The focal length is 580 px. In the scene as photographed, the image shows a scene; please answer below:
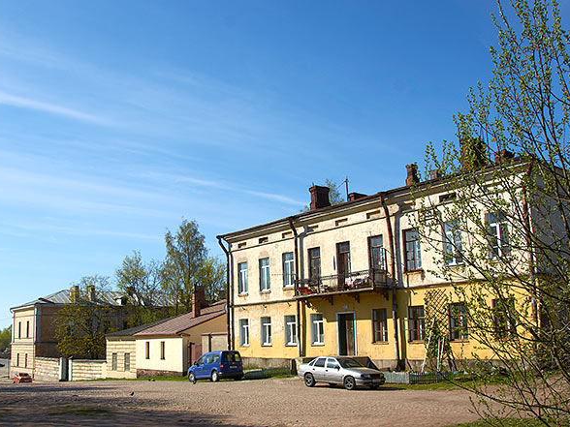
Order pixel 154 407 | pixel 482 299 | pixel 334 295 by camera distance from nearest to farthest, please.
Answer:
pixel 482 299 < pixel 154 407 < pixel 334 295

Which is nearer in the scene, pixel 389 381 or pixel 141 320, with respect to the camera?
pixel 389 381

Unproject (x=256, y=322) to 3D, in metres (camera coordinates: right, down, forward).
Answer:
(-1.71, 6.56, 34.60)

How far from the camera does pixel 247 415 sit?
1560 centimetres

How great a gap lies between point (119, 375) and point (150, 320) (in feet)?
53.2

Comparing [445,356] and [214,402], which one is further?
[445,356]

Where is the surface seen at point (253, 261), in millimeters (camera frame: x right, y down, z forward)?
(-1926, 2967, 35319)

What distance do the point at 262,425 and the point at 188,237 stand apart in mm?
47929

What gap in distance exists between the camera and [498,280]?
26.5 ft

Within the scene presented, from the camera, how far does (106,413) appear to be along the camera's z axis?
636 inches

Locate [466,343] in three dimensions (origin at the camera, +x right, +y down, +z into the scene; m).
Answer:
(7.41, 5.29, 23.51)

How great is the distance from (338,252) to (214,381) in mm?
9081

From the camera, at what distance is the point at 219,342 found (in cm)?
3695

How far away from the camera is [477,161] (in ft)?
28.9

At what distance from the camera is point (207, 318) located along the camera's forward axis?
39.1 metres

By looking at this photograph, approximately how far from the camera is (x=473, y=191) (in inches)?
337

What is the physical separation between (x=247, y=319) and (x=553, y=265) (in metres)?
28.6

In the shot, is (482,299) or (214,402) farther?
(214,402)

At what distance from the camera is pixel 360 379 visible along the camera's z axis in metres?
21.6

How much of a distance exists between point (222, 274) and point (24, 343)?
982 inches

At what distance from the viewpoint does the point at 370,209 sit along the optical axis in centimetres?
2803

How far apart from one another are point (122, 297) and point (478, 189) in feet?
193

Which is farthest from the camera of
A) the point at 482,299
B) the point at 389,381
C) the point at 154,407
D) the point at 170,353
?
the point at 170,353
